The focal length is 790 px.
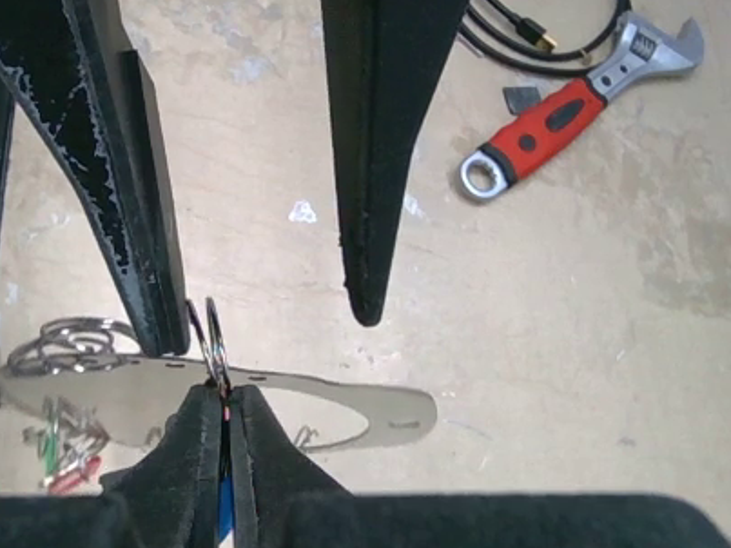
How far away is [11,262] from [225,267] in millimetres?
123

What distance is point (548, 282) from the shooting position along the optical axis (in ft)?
1.719

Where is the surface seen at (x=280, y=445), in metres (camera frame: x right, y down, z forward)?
(-0.011, 0.022, 0.102)

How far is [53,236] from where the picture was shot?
1.419 ft

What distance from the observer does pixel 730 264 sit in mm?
575

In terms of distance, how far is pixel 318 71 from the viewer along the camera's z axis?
20.97 inches

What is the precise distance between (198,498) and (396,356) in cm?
39.1

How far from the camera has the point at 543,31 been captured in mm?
591

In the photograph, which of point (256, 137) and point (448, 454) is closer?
point (448, 454)

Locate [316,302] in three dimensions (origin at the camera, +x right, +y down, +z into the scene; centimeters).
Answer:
(-3.1, 1.6, 46.8)

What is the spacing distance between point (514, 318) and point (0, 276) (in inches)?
12.08

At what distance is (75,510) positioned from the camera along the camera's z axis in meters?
0.034

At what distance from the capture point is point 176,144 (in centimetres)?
47.9

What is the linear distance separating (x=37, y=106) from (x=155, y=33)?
436mm

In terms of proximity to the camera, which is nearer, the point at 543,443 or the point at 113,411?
the point at 113,411

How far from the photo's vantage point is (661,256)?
55.9cm

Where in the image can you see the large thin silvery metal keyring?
(370, 411)

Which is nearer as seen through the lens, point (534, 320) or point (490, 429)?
point (490, 429)
